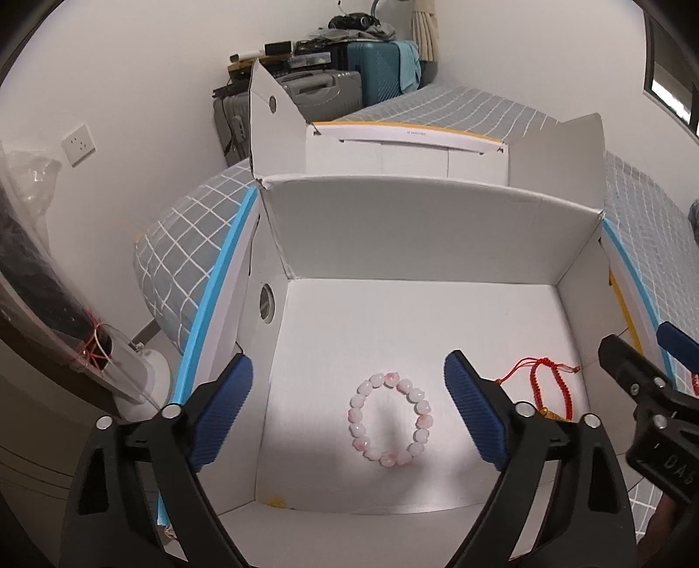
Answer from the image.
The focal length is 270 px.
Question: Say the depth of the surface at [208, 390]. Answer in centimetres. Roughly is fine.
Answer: It's roughly 8 cm from the lens.

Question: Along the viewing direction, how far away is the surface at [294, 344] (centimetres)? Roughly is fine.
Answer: 24 cm.

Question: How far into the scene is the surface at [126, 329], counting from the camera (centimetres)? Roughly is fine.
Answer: The camera is 75 cm from the surface at [126, 329].

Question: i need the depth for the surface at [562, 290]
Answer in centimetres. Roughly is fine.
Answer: It's roughly 25 cm from the lens.

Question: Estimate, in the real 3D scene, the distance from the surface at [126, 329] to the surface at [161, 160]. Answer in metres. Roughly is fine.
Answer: It comes to 0.63 m.

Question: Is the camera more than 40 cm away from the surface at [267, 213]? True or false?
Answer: False.

